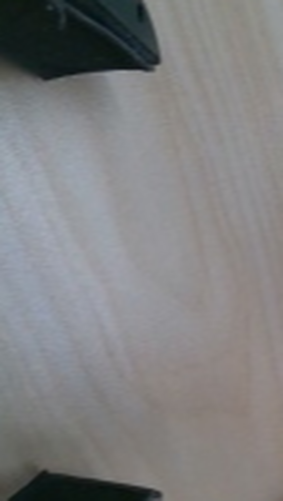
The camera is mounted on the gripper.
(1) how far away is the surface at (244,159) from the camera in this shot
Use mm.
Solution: The camera is 125 mm from the surface at (244,159).
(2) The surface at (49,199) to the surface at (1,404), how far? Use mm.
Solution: The distance is about 40 mm.
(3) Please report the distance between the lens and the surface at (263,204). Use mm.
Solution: About 129 mm from the camera.
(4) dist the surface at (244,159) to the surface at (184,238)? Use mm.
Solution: Roughly 24 mm in a straight line.
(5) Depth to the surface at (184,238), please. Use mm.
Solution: About 120 mm.
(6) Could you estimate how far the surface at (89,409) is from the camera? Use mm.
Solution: 115 mm, roughly.
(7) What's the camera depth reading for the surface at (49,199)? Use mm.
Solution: The depth is 106 mm.
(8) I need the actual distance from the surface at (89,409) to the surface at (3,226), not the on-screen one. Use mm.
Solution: roughly 42 mm
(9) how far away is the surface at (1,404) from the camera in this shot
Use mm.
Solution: Somewhere near 107 mm.
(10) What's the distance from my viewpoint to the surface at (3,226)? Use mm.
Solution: Its depth is about 103 mm.
